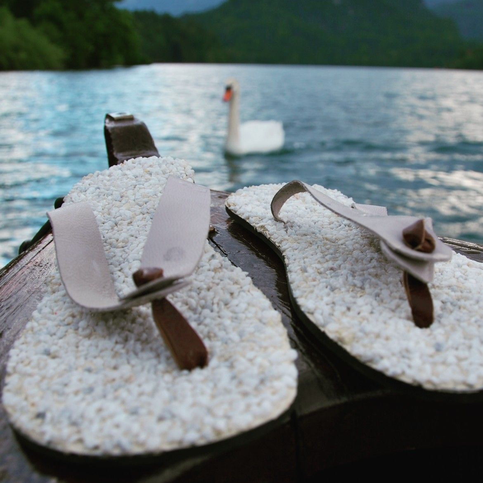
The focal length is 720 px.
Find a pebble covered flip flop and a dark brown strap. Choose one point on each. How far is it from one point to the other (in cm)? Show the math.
Pebble covered flip flop: pixel (130, 353), depth ≈ 27.5 cm
Dark brown strap: pixel (178, 335), depth ≈ 26.8 cm
Gap across the image ≈ 2.1 cm
Depth gap = 27.5 - 26.8 = 0.7 cm
Distance = sqrt(gap across the image^2 + depth gap^2) = sqrt(2.1^2 + 0.7^2) = 2.2 cm
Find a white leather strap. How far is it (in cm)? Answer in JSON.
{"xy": [378, 229], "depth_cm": 29.8}
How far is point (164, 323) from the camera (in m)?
0.270
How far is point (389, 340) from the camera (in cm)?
27.7
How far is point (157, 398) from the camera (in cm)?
25.3
